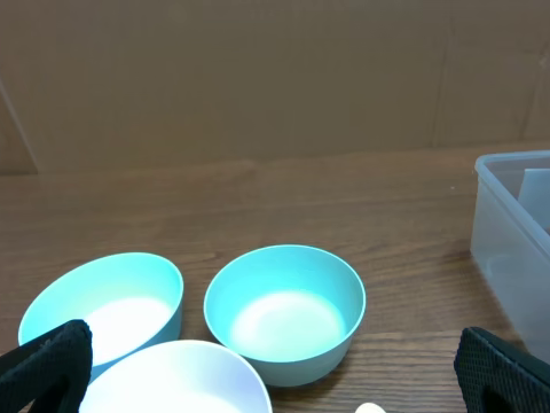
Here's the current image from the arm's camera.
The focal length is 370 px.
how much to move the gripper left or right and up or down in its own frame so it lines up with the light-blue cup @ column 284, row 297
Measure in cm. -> 0.6 right, 14.6 down
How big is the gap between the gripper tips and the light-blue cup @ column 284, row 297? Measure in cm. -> 24.1
